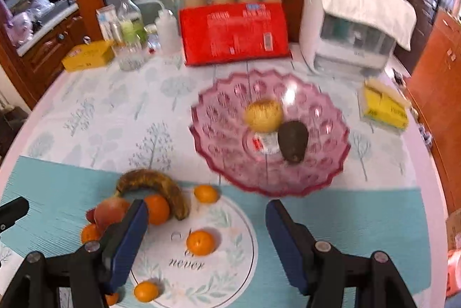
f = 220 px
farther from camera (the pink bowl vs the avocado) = The avocado.
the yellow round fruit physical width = 7 cm.
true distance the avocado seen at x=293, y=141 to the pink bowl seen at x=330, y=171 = 8 cm.
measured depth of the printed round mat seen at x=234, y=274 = 27 cm.
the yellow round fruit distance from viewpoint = 36 cm.
